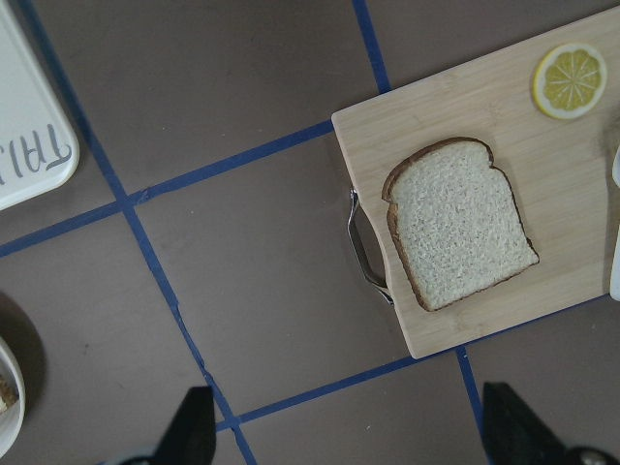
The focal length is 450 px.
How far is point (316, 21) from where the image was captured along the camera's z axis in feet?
1.14

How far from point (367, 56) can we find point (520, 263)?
0.706 feet

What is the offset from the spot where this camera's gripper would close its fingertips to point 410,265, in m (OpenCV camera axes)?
(0.072, -0.031, 0.221)

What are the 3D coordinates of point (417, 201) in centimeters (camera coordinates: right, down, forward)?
(8.6, -2.7, 36.5)

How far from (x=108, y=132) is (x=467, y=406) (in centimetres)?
42.4

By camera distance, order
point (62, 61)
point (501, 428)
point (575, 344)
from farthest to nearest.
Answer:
point (575, 344) → point (62, 61) → point (501, 428)

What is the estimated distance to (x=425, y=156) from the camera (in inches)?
13.94

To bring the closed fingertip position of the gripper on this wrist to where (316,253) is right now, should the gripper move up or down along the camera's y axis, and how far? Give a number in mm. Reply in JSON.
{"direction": "up", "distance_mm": 40}

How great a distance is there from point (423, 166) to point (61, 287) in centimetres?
33.0

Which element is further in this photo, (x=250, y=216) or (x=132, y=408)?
(x=132, y=408)

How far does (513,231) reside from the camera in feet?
1.23

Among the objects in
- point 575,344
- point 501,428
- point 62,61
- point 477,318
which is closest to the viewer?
point 501,428

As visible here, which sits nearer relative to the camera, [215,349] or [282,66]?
[282,66]

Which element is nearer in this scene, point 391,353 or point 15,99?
point 15,99

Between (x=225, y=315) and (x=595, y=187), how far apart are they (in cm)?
34.3

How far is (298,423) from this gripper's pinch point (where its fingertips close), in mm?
323

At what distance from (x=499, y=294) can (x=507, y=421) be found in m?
0.30

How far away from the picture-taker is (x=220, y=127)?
14.44 inches

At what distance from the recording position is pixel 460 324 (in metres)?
0.41

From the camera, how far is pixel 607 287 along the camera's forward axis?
1.349 ft

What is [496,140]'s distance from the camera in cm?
36.7

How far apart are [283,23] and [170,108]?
0.11 meters

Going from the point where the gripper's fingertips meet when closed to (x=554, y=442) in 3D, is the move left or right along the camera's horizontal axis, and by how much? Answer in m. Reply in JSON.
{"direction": "right", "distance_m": 0.048}

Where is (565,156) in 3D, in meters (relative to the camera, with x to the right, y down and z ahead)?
(0.211, -0.065, 0.373)

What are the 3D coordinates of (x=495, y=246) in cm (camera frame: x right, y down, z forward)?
(15.5, 1.1, 37.9)

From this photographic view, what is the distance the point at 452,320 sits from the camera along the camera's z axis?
1.354 ft

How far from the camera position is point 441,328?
415mm
